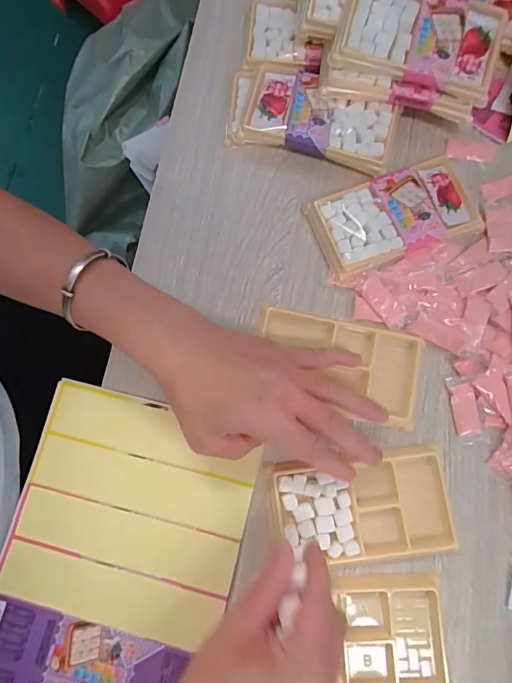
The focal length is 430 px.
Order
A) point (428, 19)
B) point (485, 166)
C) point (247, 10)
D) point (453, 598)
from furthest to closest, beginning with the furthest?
point (247, 10) → point (485, 166) → point (428, 19) → point (453, 598)

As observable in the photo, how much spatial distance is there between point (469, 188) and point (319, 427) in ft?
0.87

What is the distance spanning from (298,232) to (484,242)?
161mm

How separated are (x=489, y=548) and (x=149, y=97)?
100.1 cm

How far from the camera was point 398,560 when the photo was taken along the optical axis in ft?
1.07

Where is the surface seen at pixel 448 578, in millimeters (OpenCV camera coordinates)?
(142, 175, 320)

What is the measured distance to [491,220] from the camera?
0.38 metres

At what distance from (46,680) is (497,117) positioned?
1.965 feet

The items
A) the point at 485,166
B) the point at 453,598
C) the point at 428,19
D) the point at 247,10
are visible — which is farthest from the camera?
the point at 247,10

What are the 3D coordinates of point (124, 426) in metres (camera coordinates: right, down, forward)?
(-0.105, 0.067, 0.345)

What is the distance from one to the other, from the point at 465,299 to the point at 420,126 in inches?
6.96

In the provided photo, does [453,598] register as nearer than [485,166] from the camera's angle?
Yes

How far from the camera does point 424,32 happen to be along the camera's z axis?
0.36 meters

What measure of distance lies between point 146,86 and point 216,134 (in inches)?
26.21

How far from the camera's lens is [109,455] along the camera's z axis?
1.117 feet

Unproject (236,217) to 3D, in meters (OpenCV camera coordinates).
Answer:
(-0.017, -0.111, 0.387)

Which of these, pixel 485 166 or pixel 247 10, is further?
pixel 247 10

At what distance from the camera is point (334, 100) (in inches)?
15.06

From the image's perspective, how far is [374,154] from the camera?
377mm

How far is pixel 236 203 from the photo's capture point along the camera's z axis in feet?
1.28

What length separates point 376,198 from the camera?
372 millimetres

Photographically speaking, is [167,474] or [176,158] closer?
[167,474]

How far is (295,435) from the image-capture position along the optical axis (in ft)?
0.94
